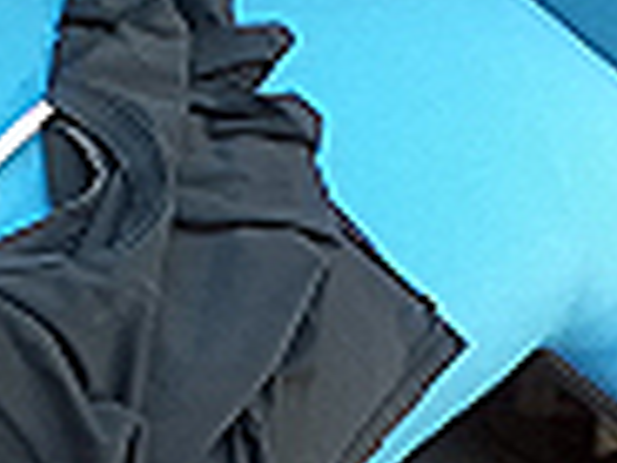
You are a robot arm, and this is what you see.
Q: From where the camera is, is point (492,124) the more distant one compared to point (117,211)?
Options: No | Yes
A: Yes
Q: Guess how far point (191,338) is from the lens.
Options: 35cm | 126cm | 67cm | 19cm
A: 35cm
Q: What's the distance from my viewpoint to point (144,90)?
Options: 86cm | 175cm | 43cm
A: 43cm
